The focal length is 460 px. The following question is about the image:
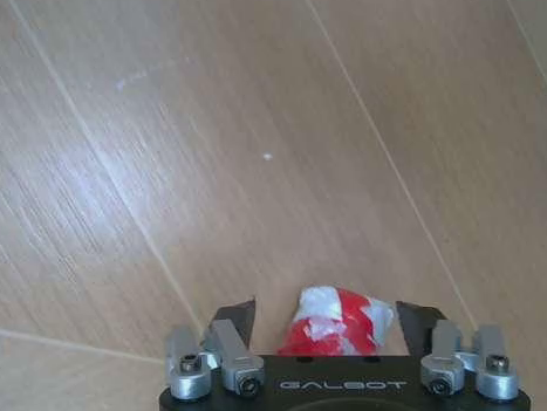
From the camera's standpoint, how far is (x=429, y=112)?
0.279m

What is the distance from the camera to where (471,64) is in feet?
0.942

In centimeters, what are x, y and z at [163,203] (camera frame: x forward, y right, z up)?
(23.8, -5.6, 0.1)

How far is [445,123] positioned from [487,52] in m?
0.059

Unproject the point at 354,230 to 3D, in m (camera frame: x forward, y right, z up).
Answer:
(0.264, 0.047, -0.014)

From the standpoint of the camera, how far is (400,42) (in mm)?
276

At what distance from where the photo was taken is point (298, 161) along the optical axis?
258 millimetres

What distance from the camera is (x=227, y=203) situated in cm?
24.7

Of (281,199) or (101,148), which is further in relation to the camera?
(281,199)

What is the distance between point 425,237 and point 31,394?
0.224m

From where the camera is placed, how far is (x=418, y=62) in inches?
10.97

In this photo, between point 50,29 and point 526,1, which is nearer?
point 50,29

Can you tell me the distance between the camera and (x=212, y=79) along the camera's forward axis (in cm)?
24.8

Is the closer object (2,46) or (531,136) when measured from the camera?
(2,46)

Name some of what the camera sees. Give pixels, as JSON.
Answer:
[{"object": "crumpled red-and-white wrapper", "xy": [335, 323]}]

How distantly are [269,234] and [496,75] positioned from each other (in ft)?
0.602

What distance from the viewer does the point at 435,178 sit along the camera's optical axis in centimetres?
27.8
